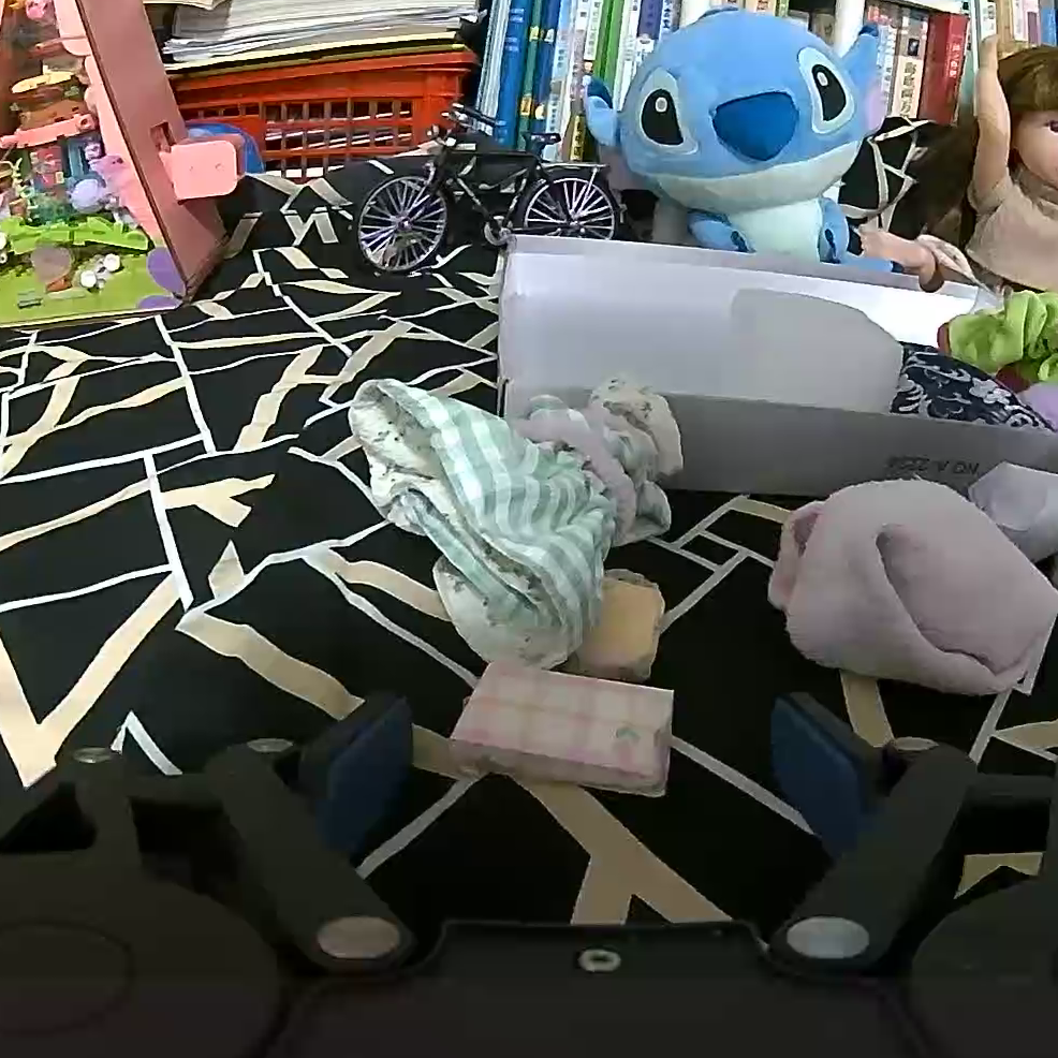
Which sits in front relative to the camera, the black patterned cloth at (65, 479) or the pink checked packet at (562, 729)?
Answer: pink checked packet
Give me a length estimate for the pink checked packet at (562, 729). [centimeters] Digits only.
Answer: 4.3
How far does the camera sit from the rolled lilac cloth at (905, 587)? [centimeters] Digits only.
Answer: 17.4
